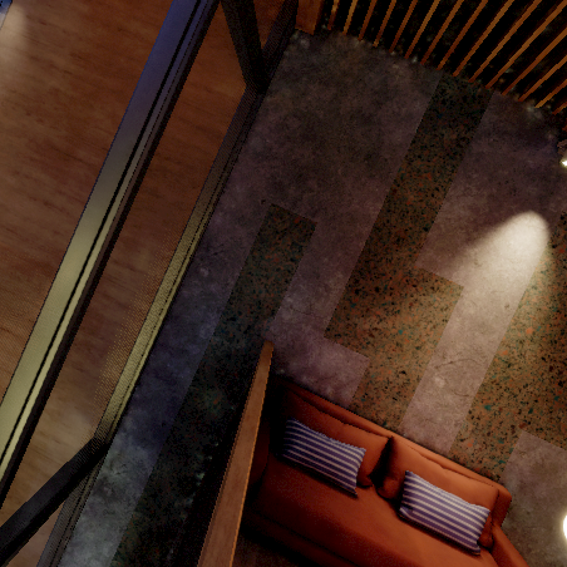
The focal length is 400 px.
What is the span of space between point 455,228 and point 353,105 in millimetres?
1542

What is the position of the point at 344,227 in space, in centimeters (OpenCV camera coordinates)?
(58, -57, 397)

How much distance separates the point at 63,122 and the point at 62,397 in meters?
2.92

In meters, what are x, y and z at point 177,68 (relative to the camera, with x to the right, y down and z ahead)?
(-0.53, -1.09, 1.87)

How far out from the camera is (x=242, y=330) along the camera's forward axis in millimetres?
4101

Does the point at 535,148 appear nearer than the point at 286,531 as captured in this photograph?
No

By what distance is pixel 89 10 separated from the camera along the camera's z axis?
12.4 feet

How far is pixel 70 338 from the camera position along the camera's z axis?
6.83ft

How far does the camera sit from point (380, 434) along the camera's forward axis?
3986 millimetres

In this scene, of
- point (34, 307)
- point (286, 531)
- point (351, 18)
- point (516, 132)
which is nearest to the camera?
point (286, 531)

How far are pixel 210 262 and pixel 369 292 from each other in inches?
63.1

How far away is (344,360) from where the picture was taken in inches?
162

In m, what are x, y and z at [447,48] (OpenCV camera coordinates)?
(1.55, -2.25, 3.74)

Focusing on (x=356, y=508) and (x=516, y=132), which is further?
(x=516, y=132)

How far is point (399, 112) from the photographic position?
3.84 meters

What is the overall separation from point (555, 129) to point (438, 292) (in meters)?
1.85

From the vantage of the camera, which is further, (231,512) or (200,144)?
(200,144)

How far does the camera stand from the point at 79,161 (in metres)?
3.95

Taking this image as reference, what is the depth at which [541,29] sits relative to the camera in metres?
3.09

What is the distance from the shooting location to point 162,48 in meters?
1.86

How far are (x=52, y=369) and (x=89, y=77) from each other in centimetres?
329

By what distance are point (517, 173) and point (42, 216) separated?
15.7ft

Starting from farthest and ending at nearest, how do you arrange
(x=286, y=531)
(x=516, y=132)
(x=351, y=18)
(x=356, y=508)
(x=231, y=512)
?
(x=516, y=132), (x=351, y=18), (x=356, y=508), (x=286, y=531), (x=231, y=512)
